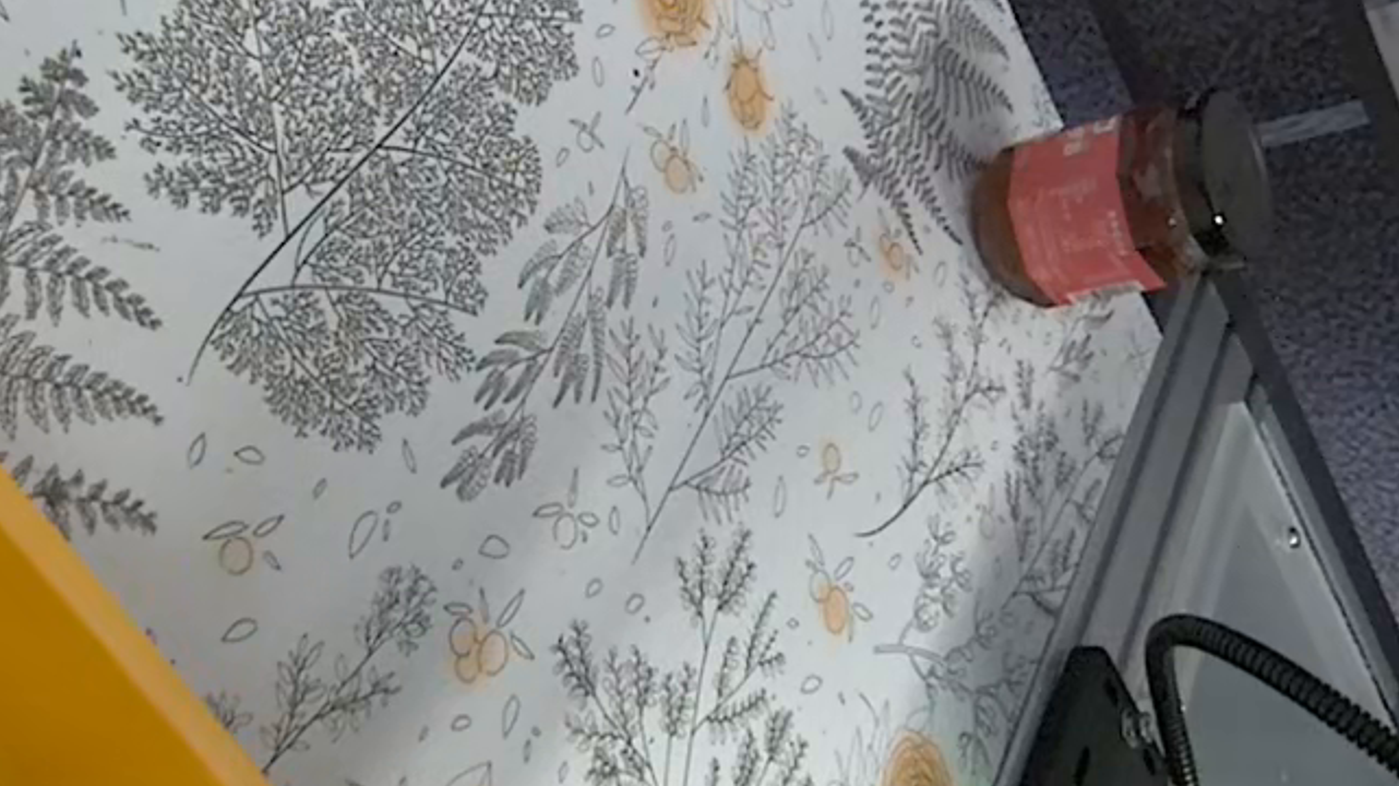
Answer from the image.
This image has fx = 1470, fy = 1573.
Measuring sideways from the red-labelled jar, which edge of the frame, right or left, could a ruler reach in the shortest distance?
=> right
After mirroring the image top-to-bottom, is the red-labelled jar on the right or left side?
=> right
